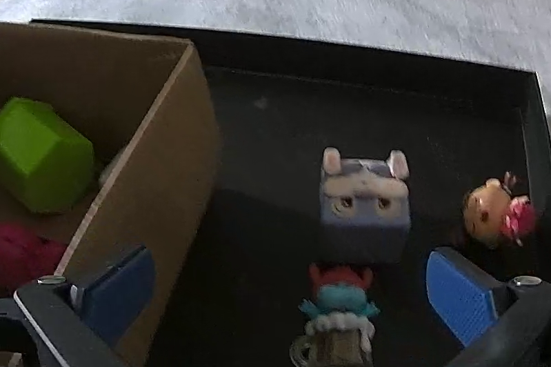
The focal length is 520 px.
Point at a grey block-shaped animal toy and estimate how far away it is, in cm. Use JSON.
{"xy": [364, 196], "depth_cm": 22.9}
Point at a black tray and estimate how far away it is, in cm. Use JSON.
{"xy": [287, 99], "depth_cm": 33.3}
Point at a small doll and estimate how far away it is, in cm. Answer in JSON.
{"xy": [494, 214], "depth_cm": 22.7}
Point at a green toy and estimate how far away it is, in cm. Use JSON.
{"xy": [34, 155], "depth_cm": 22.4}
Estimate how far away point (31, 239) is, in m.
0.211
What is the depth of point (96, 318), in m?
0.090
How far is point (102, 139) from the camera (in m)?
0.271
